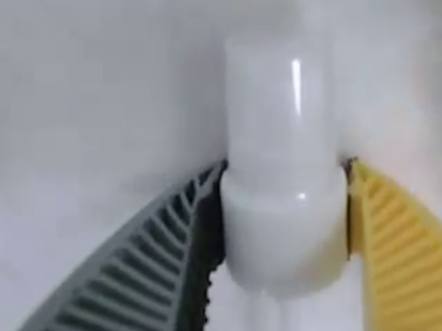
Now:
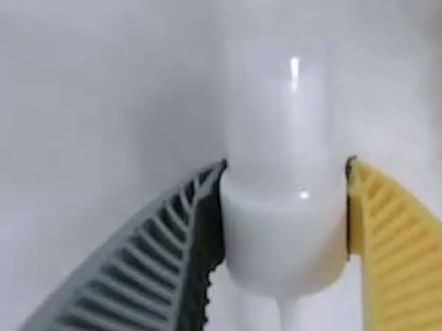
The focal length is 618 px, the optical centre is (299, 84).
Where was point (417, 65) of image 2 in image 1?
[413, 39]
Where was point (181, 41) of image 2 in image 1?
[128, 20]
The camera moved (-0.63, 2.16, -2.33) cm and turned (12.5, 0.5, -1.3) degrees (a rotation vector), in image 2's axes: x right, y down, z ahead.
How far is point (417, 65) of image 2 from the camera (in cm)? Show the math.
Match in image 1: (413, 39)
Lens distortion: small
Without the rotation = (413, 39) rotated by (-12.5, -0.5, 1.3) degrees = (408, 177)
Disparity in y = 177 − 65 = 112 px
Pixels from centre = 177 − 84 = 93 px
Depth = (focal length × move down − pixels from centre × move ahead) / disparity = (618 × 2.16 − 93 × (-2.33)) / 112 = (1334.88 − (-216.69)) / 112 = 1551.57 / 112 = 13.9 cm
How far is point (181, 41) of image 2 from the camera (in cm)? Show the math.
Match in image 1: (128, 20)
Lens distortion: small
Without the rotation = (128, 20) rotated by (-12.5, -0.5, 1.3) degrees = (122, 151)
Disparity in y = 151 − 41 = 110 px
Pixels from centre = 151 − 84 = 67 px
Depth = (focal length × move down − pixels from centre × move ahead) / disparity = (618 × 2.16 − 67 × (-2.33)) / 110 = (1334.88 − (-156.11)) / 110 = 1490.99 / 110 = 13.6 cm
